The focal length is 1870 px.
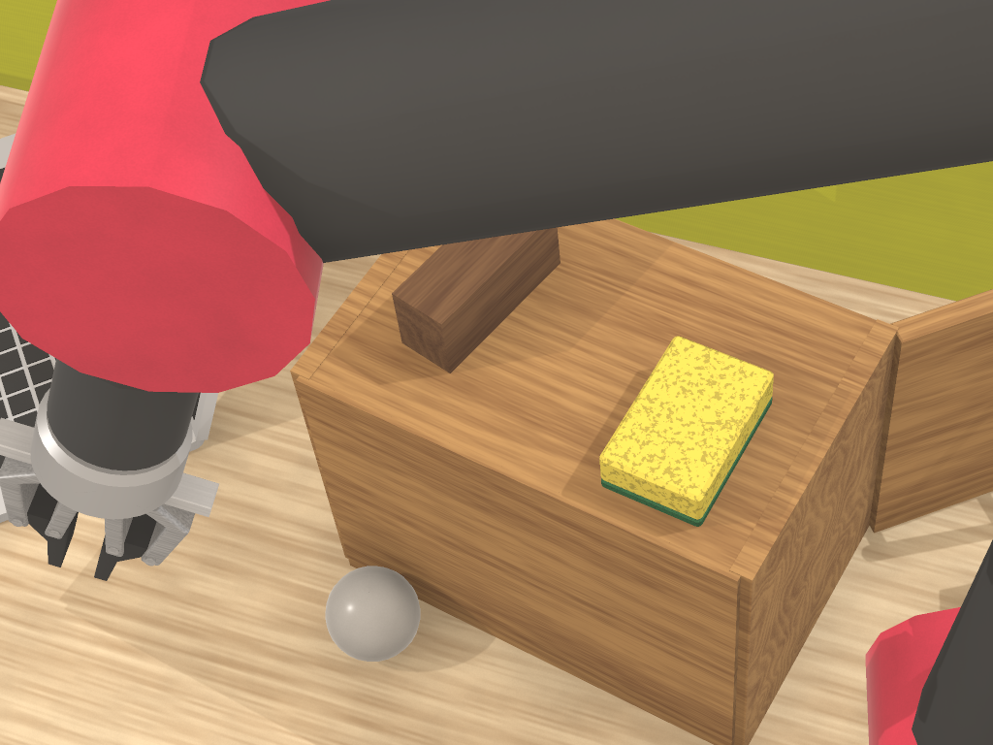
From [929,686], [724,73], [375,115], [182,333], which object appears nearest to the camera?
[724,73]

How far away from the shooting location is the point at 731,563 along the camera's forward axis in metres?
0.921

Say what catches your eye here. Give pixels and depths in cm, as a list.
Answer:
- sponge [687,431]: 93.7 cm

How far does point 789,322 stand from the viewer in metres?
1.005

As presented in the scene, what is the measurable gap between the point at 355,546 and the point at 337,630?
0.065m

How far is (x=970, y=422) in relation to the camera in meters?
1.082

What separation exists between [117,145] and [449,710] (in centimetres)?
62.8

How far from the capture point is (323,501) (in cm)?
120.0

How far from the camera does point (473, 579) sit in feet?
3.556

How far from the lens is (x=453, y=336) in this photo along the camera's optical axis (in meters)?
0.986

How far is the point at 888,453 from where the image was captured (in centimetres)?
107.8

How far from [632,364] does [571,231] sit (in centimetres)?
10.0

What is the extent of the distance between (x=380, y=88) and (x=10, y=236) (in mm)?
121

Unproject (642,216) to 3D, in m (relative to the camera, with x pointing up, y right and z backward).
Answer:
(0.135, 0.126, -1.616)

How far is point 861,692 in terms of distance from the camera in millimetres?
1089

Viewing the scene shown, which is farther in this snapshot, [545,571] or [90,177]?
[545,571]

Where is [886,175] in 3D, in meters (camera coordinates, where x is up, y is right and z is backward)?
(0.054, 0.107, -0.513)

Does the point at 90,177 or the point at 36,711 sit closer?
the point at 90,177
